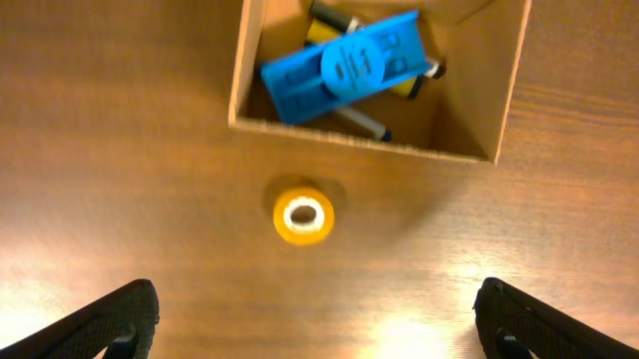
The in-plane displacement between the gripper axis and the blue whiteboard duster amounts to 0.9 inches right and 1.5 inches up.
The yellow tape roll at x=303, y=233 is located 8.5 inches from the end effector's fingertips.
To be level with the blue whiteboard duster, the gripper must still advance 8.3 inches.
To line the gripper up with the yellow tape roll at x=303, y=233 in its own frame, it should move 0.6 inches left and 4.3 inches down.
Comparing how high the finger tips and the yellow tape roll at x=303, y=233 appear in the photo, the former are lower.
